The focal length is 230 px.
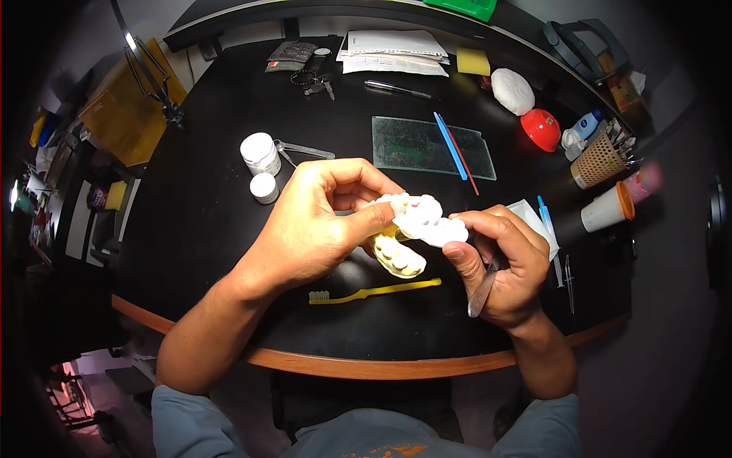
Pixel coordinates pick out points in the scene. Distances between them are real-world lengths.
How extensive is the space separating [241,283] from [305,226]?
0.065 meters

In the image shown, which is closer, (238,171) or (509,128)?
(238,171)

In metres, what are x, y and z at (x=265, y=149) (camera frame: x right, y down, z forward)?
(-0.122, -0.107, 0.252)

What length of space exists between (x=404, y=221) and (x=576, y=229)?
573 millimetres

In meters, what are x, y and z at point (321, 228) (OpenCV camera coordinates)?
(-0.029, -0.005, 0.148)

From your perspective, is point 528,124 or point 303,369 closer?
point 303,369

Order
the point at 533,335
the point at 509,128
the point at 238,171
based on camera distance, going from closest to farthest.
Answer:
1. the point at 533,335
2. the point at 238,171
3. the point at 509,128

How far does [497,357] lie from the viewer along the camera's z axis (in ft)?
0.822

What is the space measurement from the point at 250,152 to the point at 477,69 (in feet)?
1.707

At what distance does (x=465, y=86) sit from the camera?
441 mm

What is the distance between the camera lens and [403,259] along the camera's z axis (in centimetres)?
17.1

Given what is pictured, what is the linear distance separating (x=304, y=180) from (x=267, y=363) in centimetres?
21.1

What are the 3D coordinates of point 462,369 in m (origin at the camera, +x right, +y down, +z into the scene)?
(0.120, 0.166, 0.242)

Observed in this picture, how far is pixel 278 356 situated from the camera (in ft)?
0.756

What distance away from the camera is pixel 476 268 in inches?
6.49

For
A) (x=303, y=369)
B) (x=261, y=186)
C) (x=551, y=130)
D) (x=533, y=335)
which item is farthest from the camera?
(x=551, y=130)

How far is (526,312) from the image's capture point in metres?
0.171

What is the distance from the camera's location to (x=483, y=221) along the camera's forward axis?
0.161 m

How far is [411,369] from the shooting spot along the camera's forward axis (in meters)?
0.240

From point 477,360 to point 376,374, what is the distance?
133 mm

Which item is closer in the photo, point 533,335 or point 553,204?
point 533,335

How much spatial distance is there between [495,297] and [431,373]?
5.44 inches

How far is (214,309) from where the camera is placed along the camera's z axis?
15.2 cm
